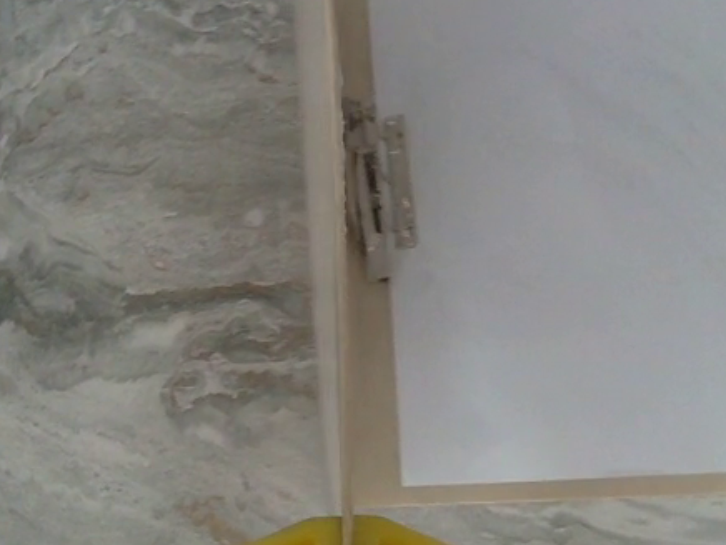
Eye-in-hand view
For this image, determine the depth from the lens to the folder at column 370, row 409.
~303 mm

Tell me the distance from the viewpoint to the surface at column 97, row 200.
~388 mm

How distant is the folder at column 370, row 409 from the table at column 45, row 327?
~207 mm

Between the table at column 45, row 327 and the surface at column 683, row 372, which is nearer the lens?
the surface at column 683, row 372

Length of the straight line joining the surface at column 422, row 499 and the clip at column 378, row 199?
~144 mm

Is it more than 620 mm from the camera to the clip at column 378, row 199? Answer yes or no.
no

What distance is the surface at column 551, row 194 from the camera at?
~303 mm

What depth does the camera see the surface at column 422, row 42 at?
~345 mm

